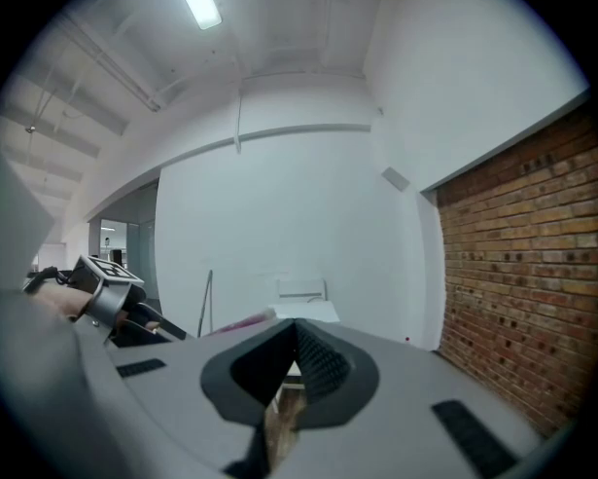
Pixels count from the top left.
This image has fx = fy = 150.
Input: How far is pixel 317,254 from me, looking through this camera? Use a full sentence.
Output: The camera is separated from pixel 317,254 by 105.8 centimetres.
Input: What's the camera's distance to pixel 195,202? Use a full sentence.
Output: Pixel 195,202 appears at a camera distance of 115.6 centimetres.
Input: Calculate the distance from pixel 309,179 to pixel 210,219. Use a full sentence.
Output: Pixel 309,179 and pixel 210,219 sit about 88.6 centimetres from each other.
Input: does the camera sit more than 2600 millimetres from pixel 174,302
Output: no
